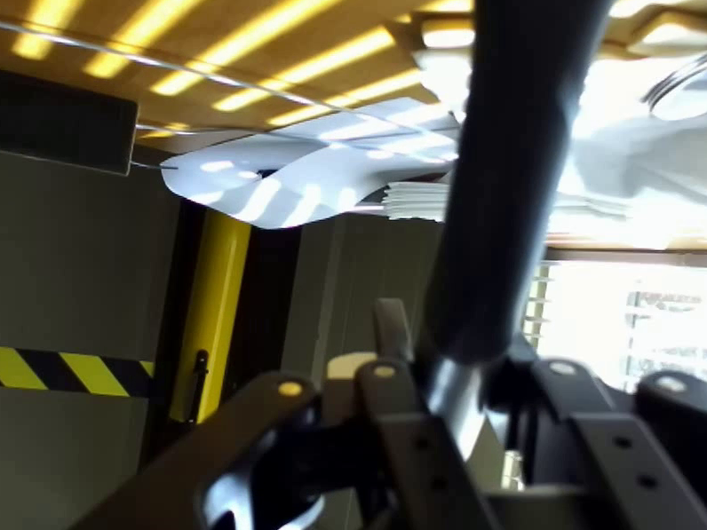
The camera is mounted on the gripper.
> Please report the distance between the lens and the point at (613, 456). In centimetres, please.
9.6 centimetres
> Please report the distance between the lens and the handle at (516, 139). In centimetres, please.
9.4 centimetres
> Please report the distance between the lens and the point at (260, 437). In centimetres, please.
10.5 centimetres
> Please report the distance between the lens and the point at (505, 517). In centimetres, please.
9.0 centimetres
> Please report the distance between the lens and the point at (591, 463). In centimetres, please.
9.5 centimetres
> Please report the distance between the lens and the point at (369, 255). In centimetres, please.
99.1 centimetres
